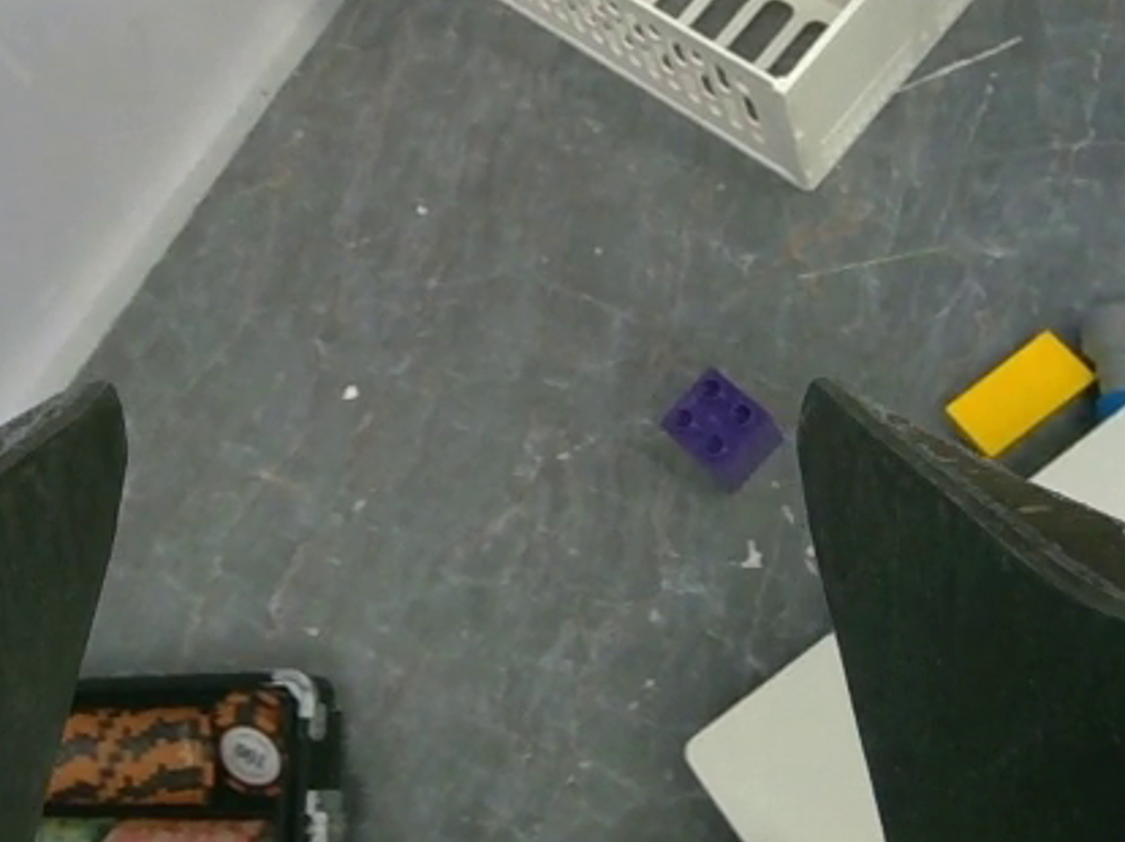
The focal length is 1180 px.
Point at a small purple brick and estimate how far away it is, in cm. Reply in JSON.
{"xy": [716, 425], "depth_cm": 45.9}
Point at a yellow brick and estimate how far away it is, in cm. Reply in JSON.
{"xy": [1028, 387], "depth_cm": 44.7}
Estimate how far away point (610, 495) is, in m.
0.502
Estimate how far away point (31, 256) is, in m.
0.616
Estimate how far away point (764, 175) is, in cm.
53.3
